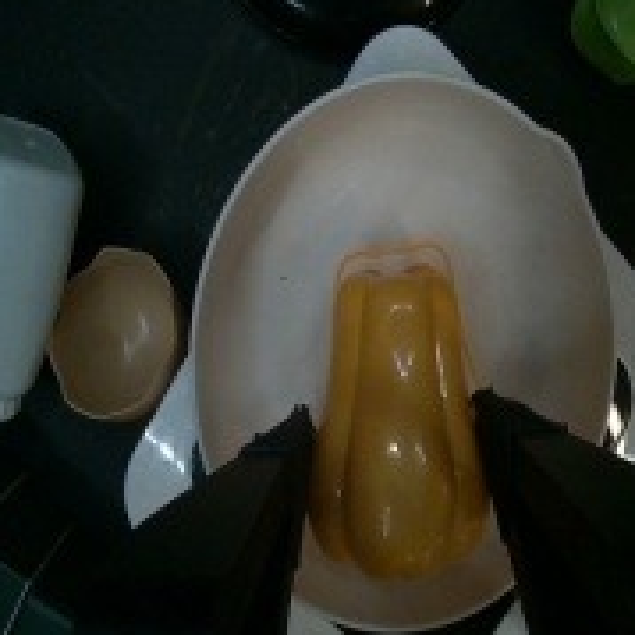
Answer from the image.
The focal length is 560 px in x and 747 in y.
Q: Along the viewing direction, how far away is the white bowl @ (246, 235)?
A: about 6.2 inches
Q: Along the viewing direction, how far away is the white bottle @ (15, 218)?
A: about 6.6 inches
Q: Along the viewing direction, how far away is the spot at (282, 388)?
A: about 7.1 inches
Q: Along the viewing direction, how far away is the spot at (313, 377)?
A: about 7.1 inches
Q: Along the viewing direction, how far away is the spot at (594, 154)?
A: about 8.1 inches
Q: Along the viewing direction, how far away is the spot at (179, 452)?
A: about 7.2 inches
Q: distance the white bottle @ (15, 218) and the spot at (282, 388)
A: about 3.4 inches
